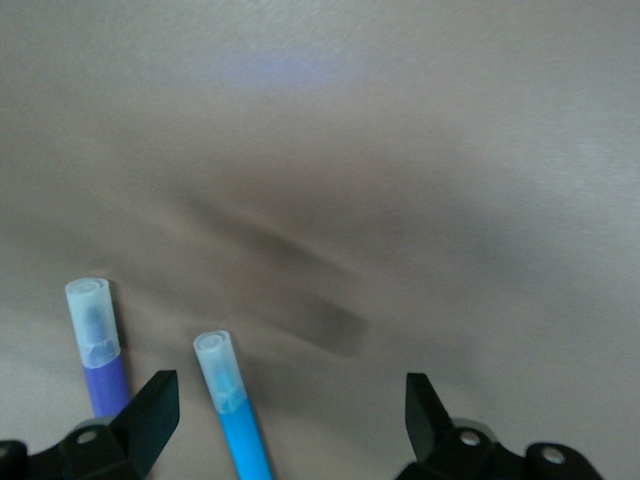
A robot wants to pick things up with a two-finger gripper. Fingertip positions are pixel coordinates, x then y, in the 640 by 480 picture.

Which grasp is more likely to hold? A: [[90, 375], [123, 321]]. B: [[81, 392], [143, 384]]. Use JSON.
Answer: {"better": "B", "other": "too_narrow"}

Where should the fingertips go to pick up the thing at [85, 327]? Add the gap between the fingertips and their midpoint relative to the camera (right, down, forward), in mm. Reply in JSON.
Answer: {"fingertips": [[65, 348], [146, 350]], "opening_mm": 36, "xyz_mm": [-96, 48, 170]}

